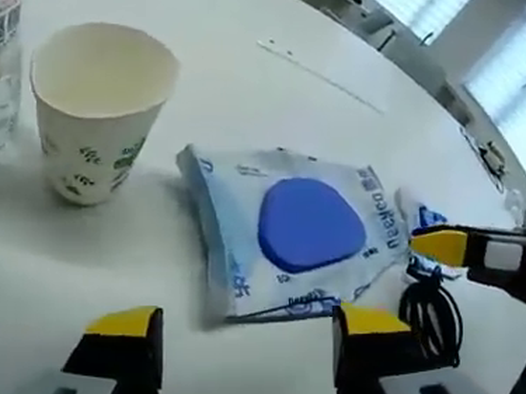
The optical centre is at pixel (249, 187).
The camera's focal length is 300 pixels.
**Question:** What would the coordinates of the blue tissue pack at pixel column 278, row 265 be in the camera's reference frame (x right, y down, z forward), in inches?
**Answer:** [0.7, 2.1, 7.2]

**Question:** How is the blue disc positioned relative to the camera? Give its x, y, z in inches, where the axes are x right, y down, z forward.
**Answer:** [1.8, 1.4, 8.2]

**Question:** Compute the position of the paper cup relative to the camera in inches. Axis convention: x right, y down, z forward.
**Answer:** [-2.3, -1.7, 4.2]

